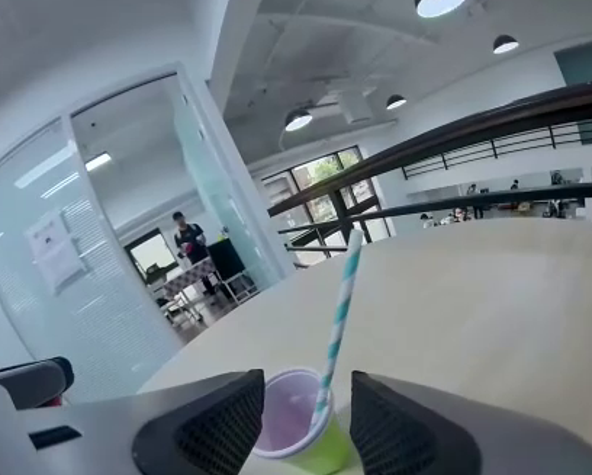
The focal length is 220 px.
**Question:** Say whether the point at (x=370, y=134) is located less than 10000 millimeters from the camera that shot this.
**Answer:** Yep.

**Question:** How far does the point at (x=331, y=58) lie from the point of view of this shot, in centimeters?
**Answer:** 345.8 centimeters.

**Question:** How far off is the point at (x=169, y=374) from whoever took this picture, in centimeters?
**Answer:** Roughly 39.8 centimeters from the viewpoint.

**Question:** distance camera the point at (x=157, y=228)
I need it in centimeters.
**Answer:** It's about 369.6 centimeters away.

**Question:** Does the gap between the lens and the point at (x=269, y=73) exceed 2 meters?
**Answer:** Yep.

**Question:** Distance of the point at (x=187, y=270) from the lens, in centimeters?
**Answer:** Maybe 273.3 centimeters.

